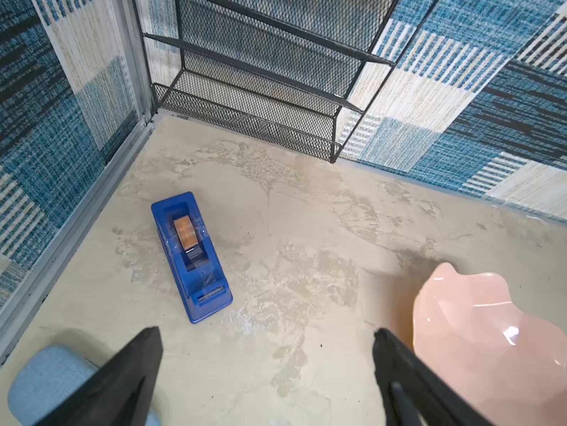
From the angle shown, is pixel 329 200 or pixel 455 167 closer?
pixel 329 200

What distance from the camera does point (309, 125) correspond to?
488 mm

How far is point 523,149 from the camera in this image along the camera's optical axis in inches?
21.12

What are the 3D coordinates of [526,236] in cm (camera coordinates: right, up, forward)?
(55.8, -5.1, 59.2)

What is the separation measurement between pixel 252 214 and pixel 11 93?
33.7 centimetres

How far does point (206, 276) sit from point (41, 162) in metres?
0.274

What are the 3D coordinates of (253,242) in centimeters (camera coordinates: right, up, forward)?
(-5.2, -4.5, 39.7)

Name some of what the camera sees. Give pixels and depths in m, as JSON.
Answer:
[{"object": "tape dispenser", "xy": [191, 258], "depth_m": 0.306}]

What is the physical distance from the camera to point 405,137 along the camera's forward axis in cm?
54.6

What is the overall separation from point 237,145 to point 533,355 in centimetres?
59.3

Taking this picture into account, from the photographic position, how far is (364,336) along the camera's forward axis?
1.200 ft

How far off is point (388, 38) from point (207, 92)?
0.348 m

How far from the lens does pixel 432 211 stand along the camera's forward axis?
0.554 meters

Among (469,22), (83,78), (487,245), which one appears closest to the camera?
(83,78)

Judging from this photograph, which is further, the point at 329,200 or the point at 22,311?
the point at 329,200

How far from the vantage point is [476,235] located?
548 mm

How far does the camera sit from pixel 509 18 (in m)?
0.380

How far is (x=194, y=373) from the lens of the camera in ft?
0.936
